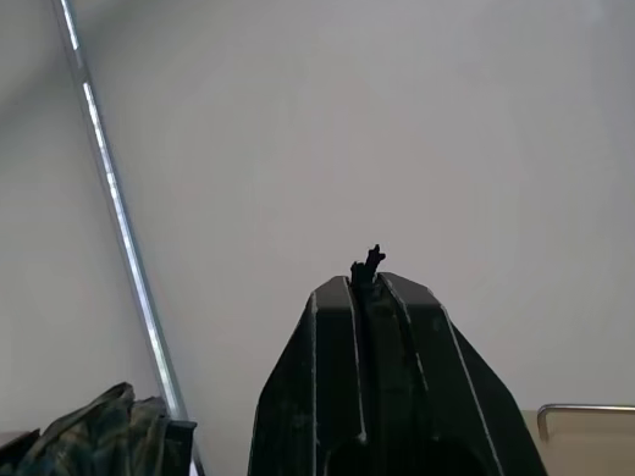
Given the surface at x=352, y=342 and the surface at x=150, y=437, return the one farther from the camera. the surface at x=150, y=437
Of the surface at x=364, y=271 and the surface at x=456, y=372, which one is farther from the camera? the surface at x=364, y=271
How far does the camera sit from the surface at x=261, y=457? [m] 0.06 meters
